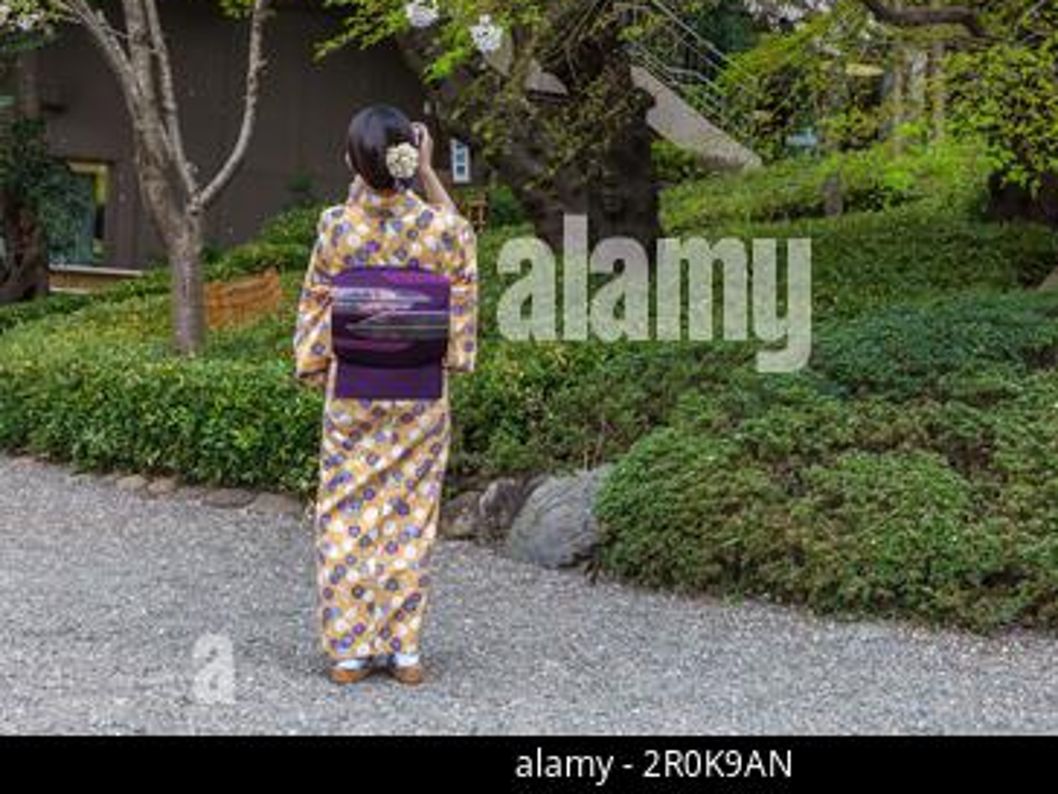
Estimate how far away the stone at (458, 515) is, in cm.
819.5
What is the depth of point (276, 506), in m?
8.86
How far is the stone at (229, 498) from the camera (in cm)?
907.0
